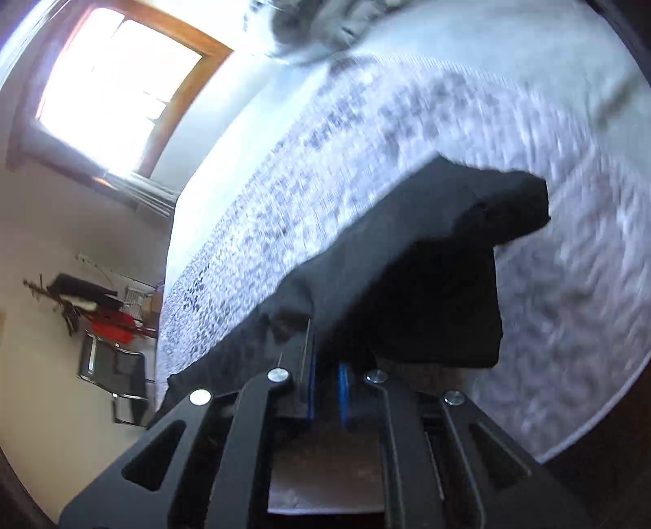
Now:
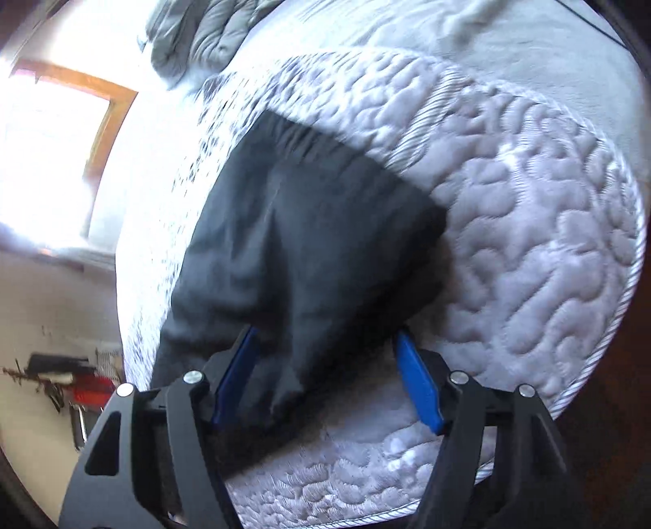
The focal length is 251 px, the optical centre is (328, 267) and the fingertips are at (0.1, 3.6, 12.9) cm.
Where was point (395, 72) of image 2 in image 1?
[562, 131]
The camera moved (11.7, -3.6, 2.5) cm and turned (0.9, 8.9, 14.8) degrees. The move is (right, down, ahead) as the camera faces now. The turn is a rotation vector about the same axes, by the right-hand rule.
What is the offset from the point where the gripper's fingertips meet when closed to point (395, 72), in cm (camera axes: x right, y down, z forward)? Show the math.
Same point in image 1: (562, 131)
Lens distortion: too large to triangulate
Depth ~ 14.6 cm
Right of the camera ~ 5.2 cm
Down from the camera ~ -15.2 cm
From the fingertips = (right, down, depth) - fingertips = (5.2, -15.2, 14.6) - (0.1, 3.6, 12.9) = (5.1, -18.8, 1.7) cm
Would the fingertips close on that exact spot? no
